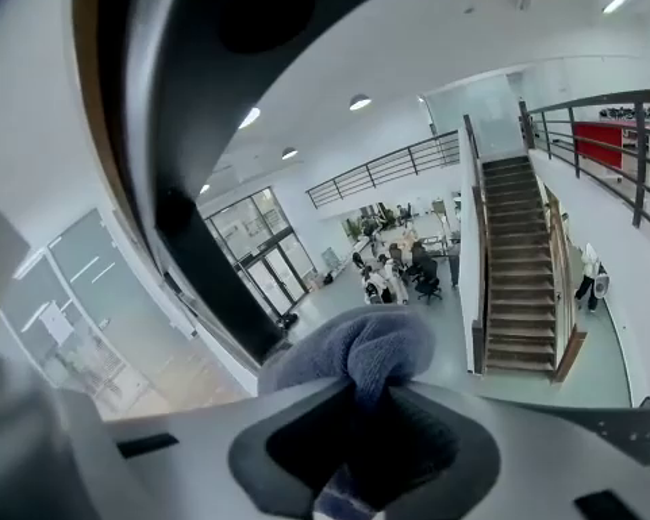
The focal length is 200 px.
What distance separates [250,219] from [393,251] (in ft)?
17.324

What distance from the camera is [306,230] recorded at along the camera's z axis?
349.79 inches

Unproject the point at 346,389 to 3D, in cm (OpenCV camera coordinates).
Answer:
(0.9, 6.4, 8.9)

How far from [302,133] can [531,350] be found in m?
8.411

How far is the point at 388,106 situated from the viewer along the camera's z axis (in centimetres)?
507.7

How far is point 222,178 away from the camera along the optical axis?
18.328 feet

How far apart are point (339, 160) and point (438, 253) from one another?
485.5 centimetres

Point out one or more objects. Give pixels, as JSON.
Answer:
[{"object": "blue-grey cloth", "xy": [361, 349]}]

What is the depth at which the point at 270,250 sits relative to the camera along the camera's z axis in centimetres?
791.3

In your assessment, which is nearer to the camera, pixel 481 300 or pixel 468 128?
pixel 481 300

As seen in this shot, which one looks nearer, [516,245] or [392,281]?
[516,245]

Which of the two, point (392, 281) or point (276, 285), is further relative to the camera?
point (276, 285)

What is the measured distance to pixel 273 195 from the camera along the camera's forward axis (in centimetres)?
822.2

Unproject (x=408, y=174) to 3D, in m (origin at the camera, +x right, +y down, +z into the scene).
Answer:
(2.526, -2.721, 5.800)

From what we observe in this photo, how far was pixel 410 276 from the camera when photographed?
5562mm

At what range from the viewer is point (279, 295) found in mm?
7888

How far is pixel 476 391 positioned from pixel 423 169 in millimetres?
5854

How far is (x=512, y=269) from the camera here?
2908 millimetres
